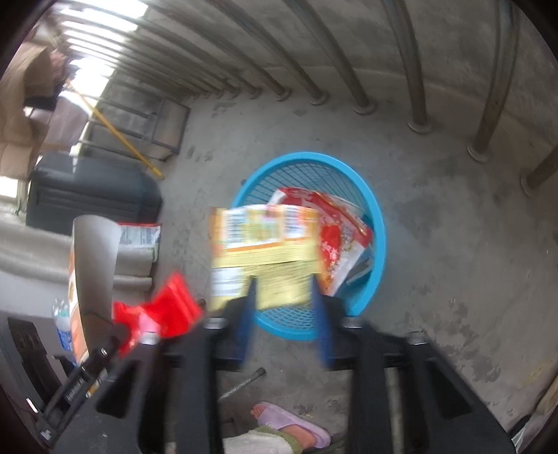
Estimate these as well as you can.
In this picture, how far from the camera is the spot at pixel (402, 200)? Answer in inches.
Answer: 14.9
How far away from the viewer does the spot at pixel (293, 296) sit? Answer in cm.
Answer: 13.4
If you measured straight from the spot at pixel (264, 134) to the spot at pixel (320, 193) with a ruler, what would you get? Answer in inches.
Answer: 15.2
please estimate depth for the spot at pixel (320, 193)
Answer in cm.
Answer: 35.5
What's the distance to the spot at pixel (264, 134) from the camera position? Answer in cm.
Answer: 63.7
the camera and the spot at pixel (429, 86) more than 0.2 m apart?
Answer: Yes.
